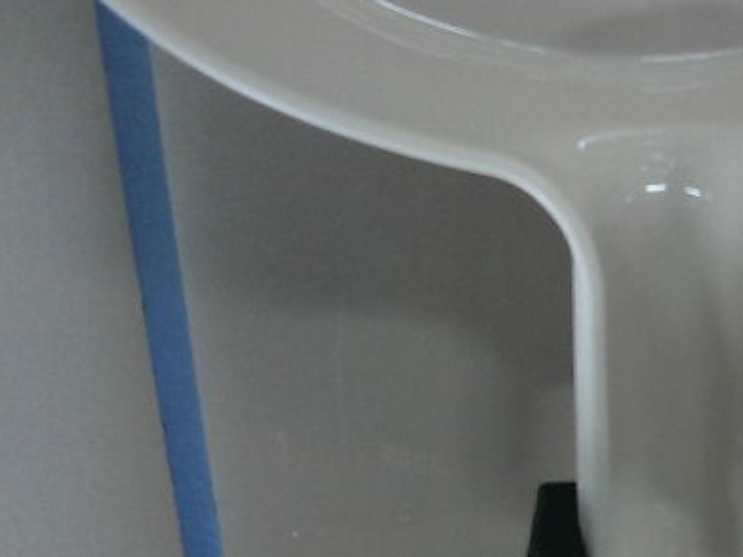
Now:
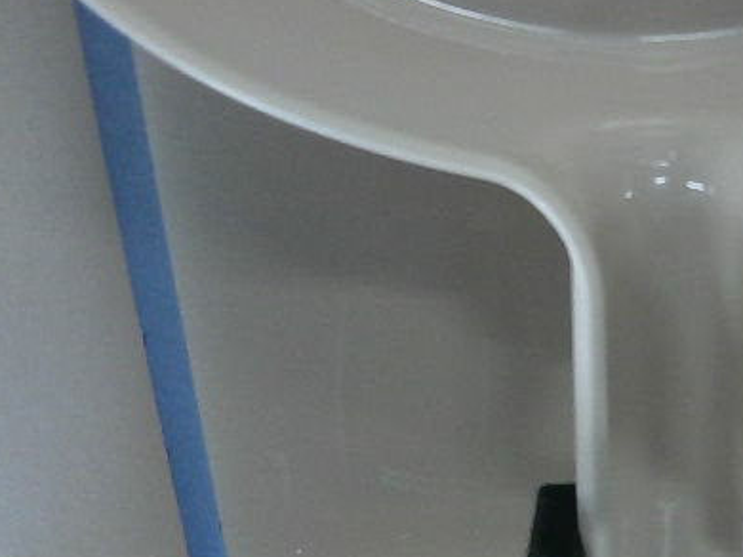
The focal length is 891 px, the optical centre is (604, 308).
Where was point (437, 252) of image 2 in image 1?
[439, 222]
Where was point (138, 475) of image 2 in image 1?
[132, 457]
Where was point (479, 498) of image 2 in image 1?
[480, 482]
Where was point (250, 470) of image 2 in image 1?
[247, 451]
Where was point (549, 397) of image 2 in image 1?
[552, 374]
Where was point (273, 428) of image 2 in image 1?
[271, 407]
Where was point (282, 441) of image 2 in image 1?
[280, 421]
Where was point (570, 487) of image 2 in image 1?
on the gripper
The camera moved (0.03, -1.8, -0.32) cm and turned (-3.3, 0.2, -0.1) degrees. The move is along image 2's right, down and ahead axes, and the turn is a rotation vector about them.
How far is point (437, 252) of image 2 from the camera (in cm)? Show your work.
Match in image 1: (439, 222)
Lens distortion: small
Corrected for the turn = (439, 222) rotated by (3.3, -0.2, 0.1) degrees = (435, 169)
Disparity in y = 169 - 252 = -83 px
Pixels from centre = 169 - 308 = -139 px
Depth = (focal length * move down - pixels from centre * move ahead) / disparity = (891 * (-1.8) - (-139) * (-0.32)) / (-83) = (-1603.8 - 44.48) / (-83) = -1648.28 / (-83) = 19.9 cm
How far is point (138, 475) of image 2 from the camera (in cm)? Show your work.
Match in image 1: (132, 457)
Lens distortion: small
Corrected for the turn = (132, 457) rotated by (3.3, -0.2, 0.1) degrees = (132, 404)
Disparity in y = 404 - 475 = -71 px
Pixels from centre = 404 - 308 = 96 px
Depth = (focal length * move down - pixels from centre * move ahead) / disparity = (891 * (-1.8) - 96 * (-0.32)) / (-71) = (-1603.8 - (-30.72)) / (-71) = -1573.08 / (-71) = 22.2 cm
